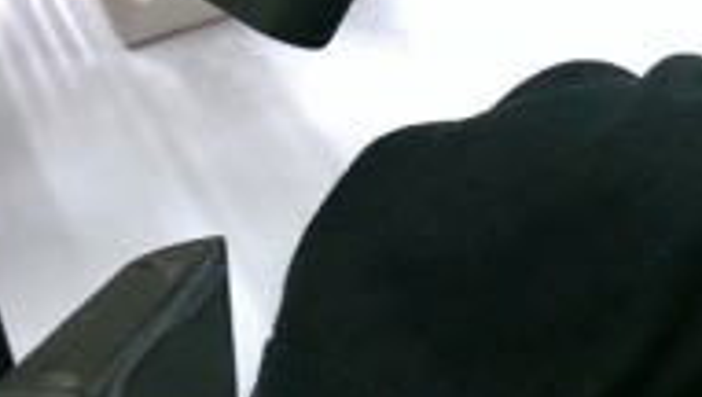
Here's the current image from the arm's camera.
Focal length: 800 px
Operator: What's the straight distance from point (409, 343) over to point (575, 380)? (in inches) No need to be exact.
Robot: 1
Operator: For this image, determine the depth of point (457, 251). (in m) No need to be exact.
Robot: 0.13
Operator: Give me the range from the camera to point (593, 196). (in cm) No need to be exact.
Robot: 12
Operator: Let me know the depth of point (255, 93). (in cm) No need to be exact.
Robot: 29
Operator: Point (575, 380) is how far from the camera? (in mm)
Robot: 110
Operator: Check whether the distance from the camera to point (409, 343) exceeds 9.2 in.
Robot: no
